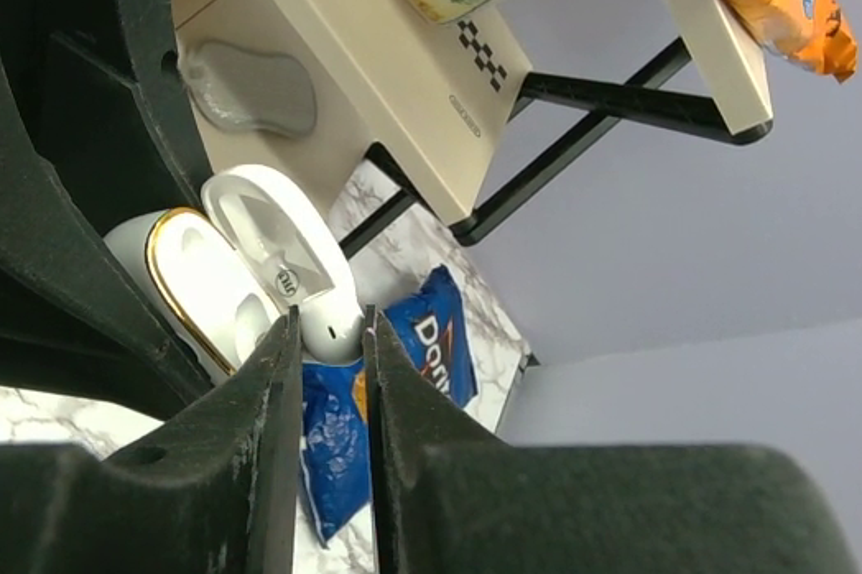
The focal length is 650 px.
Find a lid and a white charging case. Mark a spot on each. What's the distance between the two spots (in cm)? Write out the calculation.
Lid: pixel (259, 208), depth ≈ 14.8 cm
White charging case: pixel (221, 273), depth ≈ 14.8 cm
Difference across the image ≈ 1.7 cm
Depth difference = 14.8 - 14.8 = 0.0 cm
Total distance = sqrt(difference across the image^2 + depth difference^2) = sqrt(1.7^2 + 0.0^2) = 1.7 cm
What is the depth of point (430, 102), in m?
0.491
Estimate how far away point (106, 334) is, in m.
0.132
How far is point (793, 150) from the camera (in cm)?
63.5
